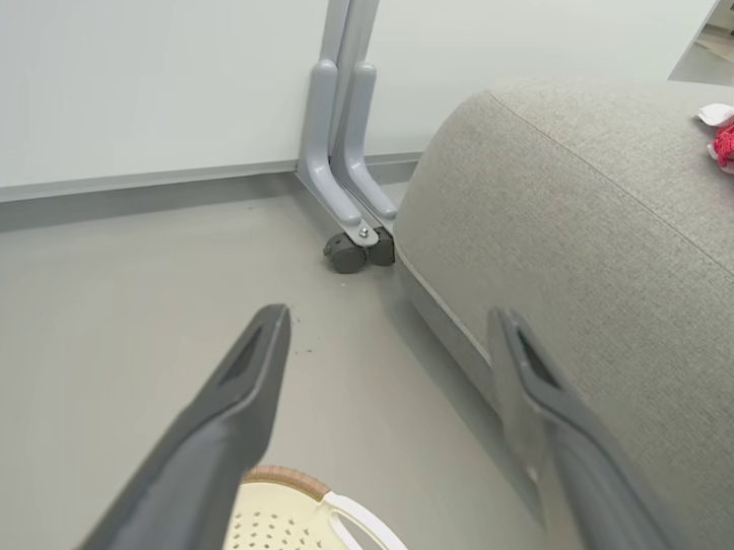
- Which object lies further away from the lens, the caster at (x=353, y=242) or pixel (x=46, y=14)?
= caster at (x=353, y=242)
